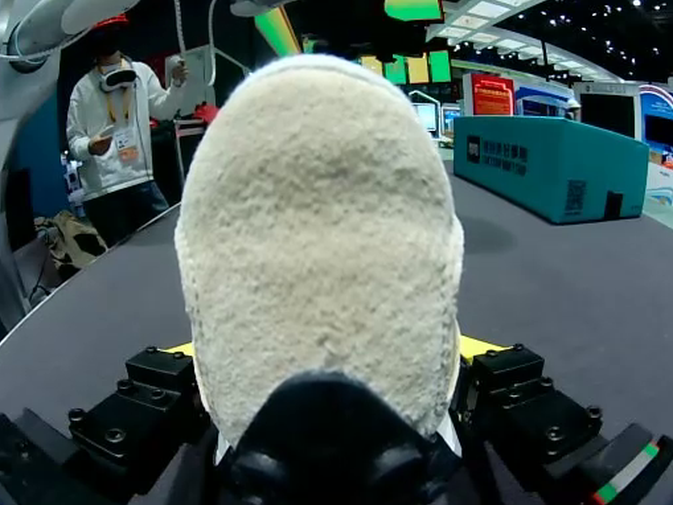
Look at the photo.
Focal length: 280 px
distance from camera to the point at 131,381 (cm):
6
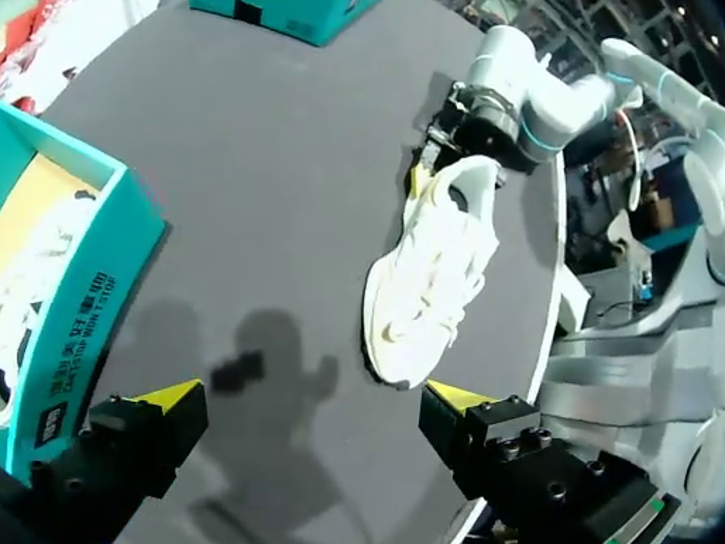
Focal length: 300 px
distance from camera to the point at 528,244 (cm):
51
